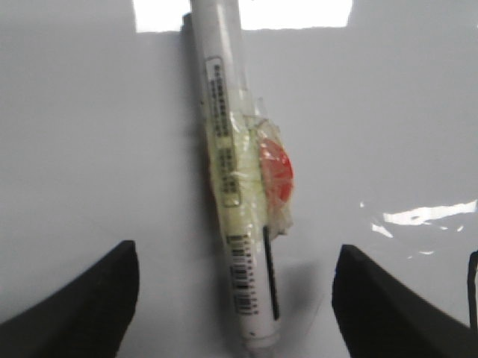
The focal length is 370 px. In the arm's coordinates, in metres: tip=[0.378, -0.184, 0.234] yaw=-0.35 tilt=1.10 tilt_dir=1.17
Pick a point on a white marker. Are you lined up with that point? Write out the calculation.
White marker: at (231, 187)
Spot straight below the gripper: (238, 268)
Offset right in the image ≈ -0.005 m
Offset up in the image ≈ 0.017 m
Image right, in the arm's axes = (cos(yaw), sin(yaw)) = (cos(-0.35), sin(-0.35)) = (0.939, -0.343)
Image up, in the arm's axes = (-sin(yaw), cos(yaw)) = (0.343, 0.939)
Move = offset right * image right + offset up * image up = -0.005 * (0.939, -0.343) + 0.017 * (0.343, 0.939) = (0.001, 0.018) m
Target = tip + move = (0.378, -0.184) + (0.001, 0.018) = (0.379, -0.166) m
Length of the move = sqrt(0.001^2 + 0.018^2) = 0.018 m
Lined up (within 0.02 m)? 0.018 < 0.02, so yes
